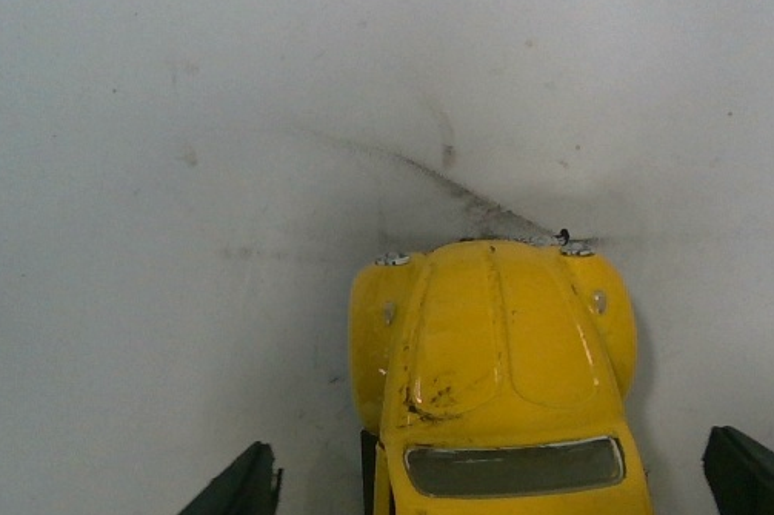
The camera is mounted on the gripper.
Input: Left/right offset of the toy at (507, 472) with respect to the end effector?
Output: Right by 0.5 centimetres
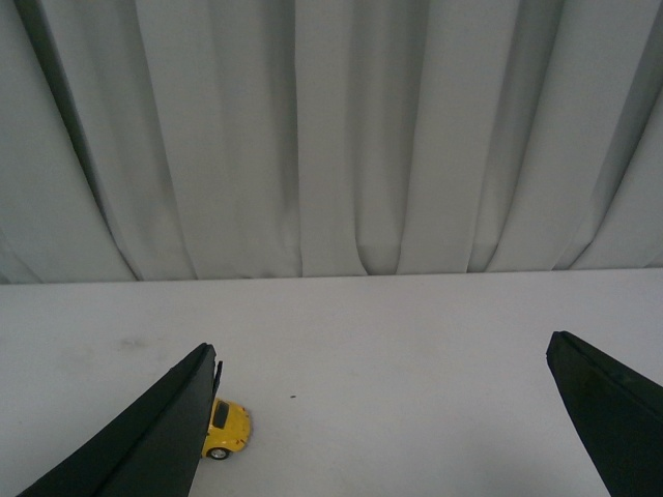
Input: Left/right offset of the yellow beetle toy with respect to the end effector?
a) right by 9.1 centimetres
b) left by 9.1 centimetres
Output: b
